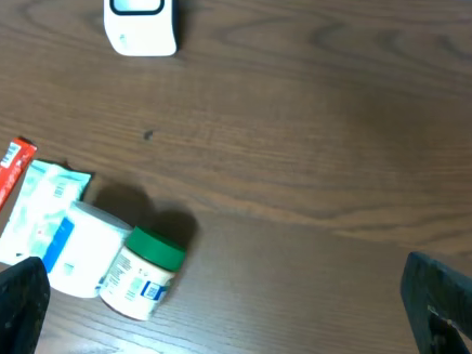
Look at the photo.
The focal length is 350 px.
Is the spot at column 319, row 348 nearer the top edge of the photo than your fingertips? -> No
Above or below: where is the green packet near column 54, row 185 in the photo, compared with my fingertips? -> Above
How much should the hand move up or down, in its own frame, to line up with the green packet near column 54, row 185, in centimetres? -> Down: 14.5 cm
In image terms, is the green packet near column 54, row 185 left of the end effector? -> Yes
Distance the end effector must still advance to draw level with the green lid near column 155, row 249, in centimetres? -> 22.8 cm
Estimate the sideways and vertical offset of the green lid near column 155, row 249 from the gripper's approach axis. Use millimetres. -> Left: 69 mm, down: 174 mm
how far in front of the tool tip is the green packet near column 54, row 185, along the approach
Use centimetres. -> 31.5 cm
